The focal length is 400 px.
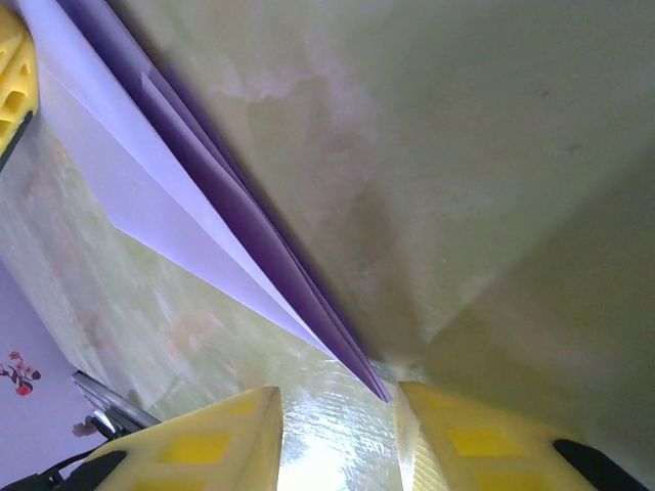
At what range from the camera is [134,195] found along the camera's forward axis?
14.5cm

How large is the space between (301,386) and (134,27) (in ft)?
0.366

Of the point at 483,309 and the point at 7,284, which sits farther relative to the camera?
the point at 7,284

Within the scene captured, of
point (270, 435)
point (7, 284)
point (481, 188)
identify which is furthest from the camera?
point (7, 284)

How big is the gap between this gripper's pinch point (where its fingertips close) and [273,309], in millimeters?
34

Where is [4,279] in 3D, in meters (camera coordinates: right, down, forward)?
(-0.498, 0.051, 0.602)

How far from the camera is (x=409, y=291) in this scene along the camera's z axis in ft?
0.259

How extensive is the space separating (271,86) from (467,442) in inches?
2.99

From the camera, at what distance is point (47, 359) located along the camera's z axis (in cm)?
63.0

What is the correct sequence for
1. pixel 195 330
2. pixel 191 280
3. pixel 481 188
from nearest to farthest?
pixel 481 188
pixel 191 280
pixel 195 330

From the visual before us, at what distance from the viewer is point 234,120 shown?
0.090 m

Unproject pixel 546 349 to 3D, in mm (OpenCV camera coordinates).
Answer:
(36, 17, 65)

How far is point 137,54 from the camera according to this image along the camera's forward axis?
0.331 feet

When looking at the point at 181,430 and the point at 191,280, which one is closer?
the point at 181,430

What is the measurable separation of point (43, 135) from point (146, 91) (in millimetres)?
114

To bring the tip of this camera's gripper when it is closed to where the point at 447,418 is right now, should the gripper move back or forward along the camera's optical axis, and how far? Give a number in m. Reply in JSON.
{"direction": "back", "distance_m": 0.021}

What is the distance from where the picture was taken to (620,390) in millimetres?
60

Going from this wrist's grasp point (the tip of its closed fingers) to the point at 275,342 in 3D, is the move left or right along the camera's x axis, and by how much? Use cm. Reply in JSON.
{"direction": "left", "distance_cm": 1.9}

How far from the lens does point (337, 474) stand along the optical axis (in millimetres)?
142

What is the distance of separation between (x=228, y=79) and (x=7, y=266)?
60.8 cm

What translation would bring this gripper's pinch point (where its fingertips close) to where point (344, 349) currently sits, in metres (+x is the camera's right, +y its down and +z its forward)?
(0.002, -0.011, 0.007)

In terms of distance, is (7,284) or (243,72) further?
(7,284)

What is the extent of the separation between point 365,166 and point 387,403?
2.48 inches

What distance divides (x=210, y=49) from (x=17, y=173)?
0.240 m

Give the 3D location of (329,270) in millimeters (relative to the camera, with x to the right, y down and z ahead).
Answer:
(0, 6, 93)

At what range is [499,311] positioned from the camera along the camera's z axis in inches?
2.67

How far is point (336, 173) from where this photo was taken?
0.254 feet
